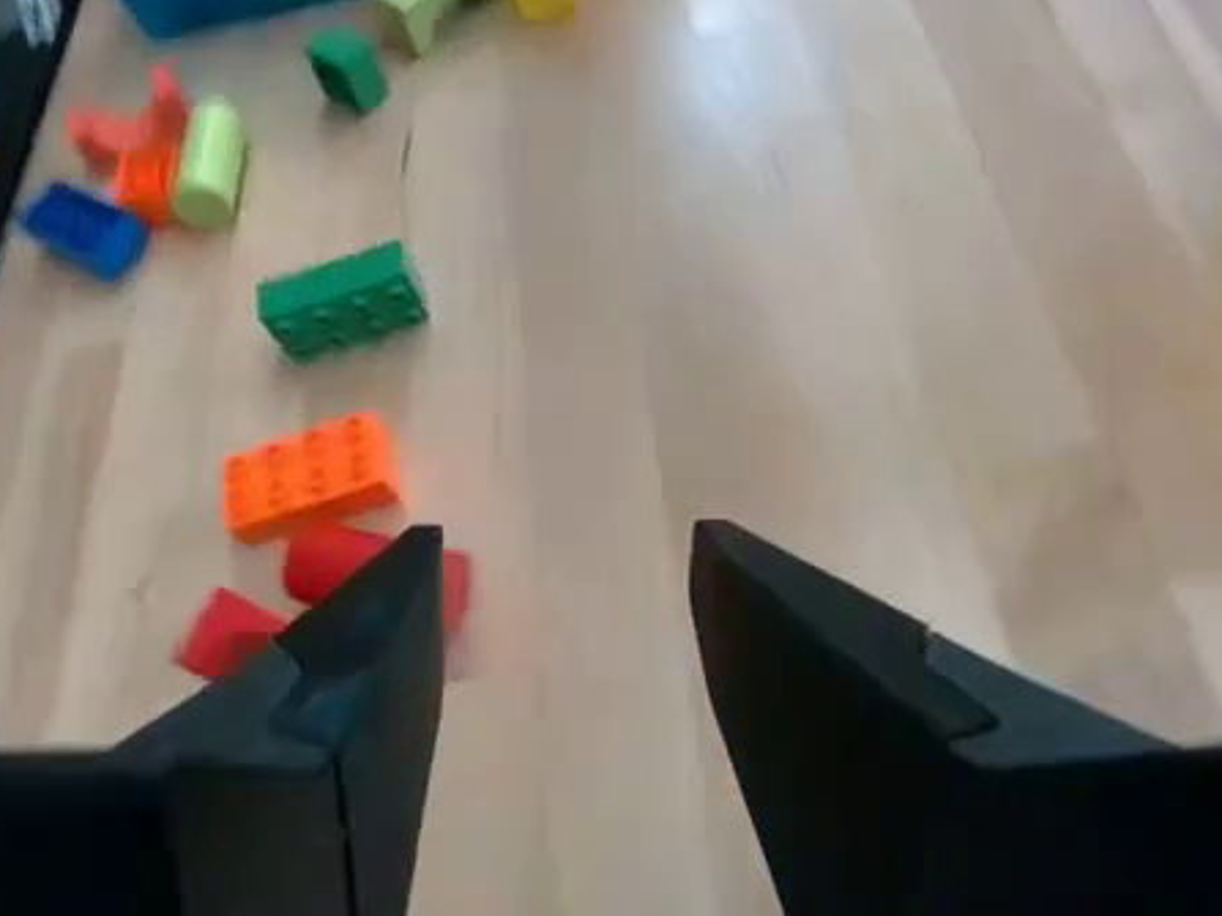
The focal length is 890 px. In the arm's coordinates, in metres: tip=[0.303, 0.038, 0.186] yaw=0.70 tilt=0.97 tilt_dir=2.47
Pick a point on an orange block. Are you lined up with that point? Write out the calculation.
Orange block: pixel (313, 468)
Going straight down, the gripper lands at: (692, 825)
Gap right in the image ≈ -0.120 m
Gap up in the image ≈ 0.121 m
Image right, in the arm's axes = (cos(yaw), sin(yaw)) = (cos(0.70), sin(0.70)) = (0.765, 0.644)
Image up, in the arm's axes = (-sin(yaw), cos(yaw)) = (-0.644, 0.765)
Move = gap right × image right + gap up × image up = -0.120 × (0.765, 0.644) + 0.121 × (-0.644, 0.765) = (-0.170, 0.015) m
New position = tip + move = (0.303, 0.038) + (-0.170, 0.015) = (0.133, 0.053) m
Length of the move = √((-0.170)² + 0.015²) = 0.171 m
Lined up (within 0.02 m)? 0.171 ≥ 0.02, so no
